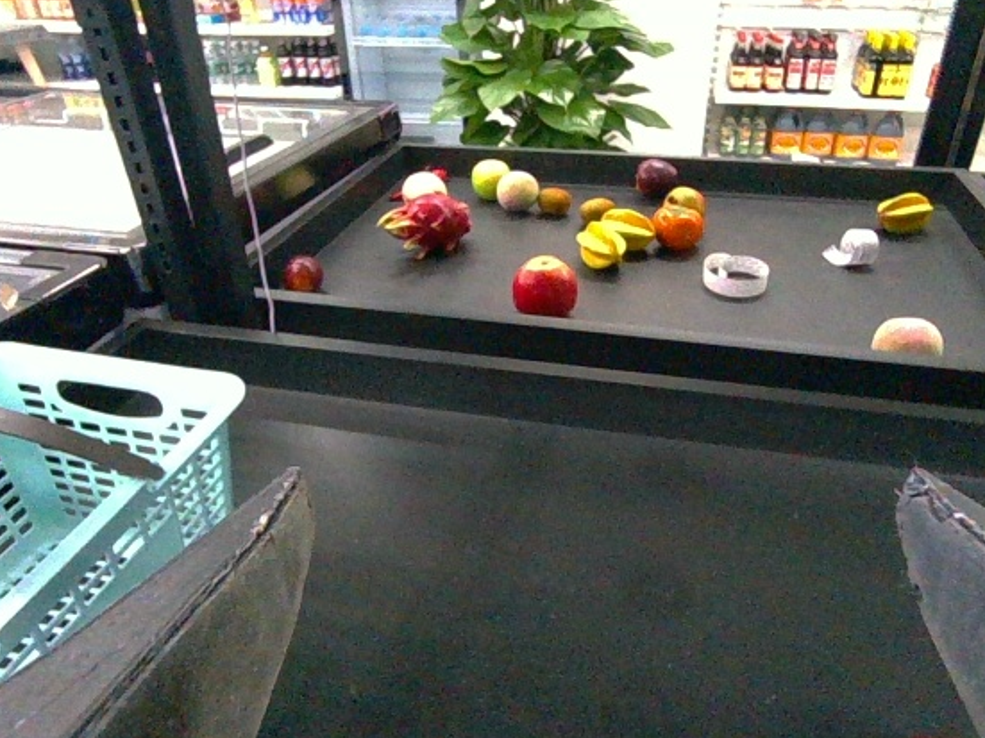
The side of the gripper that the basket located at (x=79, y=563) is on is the left.
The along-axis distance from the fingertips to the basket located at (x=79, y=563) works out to 21.9 cm.
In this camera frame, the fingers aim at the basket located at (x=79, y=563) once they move down.
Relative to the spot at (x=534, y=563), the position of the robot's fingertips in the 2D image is higher.
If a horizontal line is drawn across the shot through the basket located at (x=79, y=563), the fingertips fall above it.
